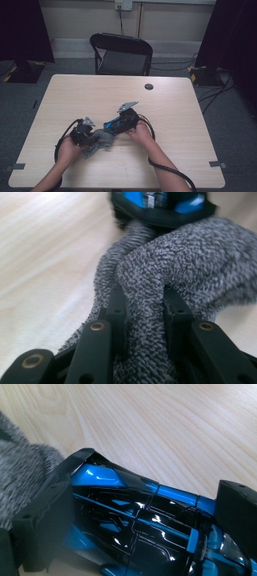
How far off is the grey knitted cloth at 204,267 from whoever took this picture, in mm? Digits only.
85
How far does the camera sit from the point at 140,207, in mm? Digits only.
110
The point at 168,290 or the point at 132,208: which one is nearer the camera?
point at 168,290
How far is the point at 246,308 from me, looking through this camera, in mm? Digits only.
126
I want to know how far the point at 31,278 is from the camera. In mm, please. Digits only.
123
